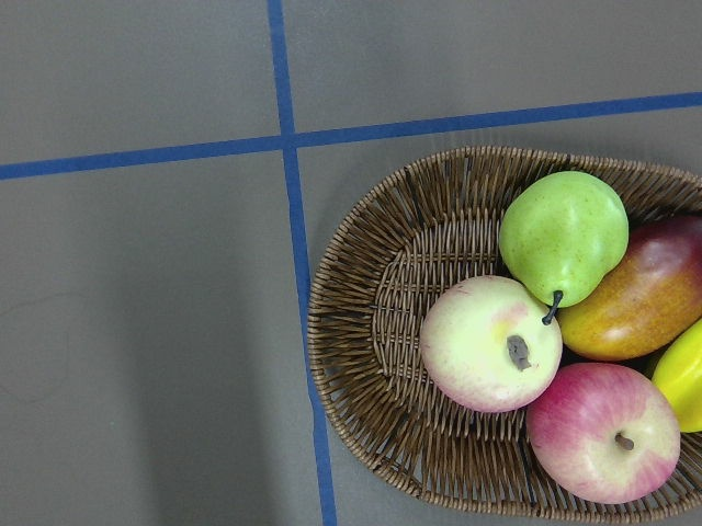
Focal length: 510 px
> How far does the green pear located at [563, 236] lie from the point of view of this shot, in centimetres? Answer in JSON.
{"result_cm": 28.1}
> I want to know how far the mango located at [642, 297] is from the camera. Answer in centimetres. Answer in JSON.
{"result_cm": 29.0}
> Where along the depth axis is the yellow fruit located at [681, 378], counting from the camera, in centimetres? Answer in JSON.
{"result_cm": 29.3}
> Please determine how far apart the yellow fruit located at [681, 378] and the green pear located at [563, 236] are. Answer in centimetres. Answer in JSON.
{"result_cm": 11.2}
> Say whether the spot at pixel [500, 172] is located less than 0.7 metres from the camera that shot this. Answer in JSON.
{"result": true}
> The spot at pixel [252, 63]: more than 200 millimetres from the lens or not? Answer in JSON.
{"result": true}
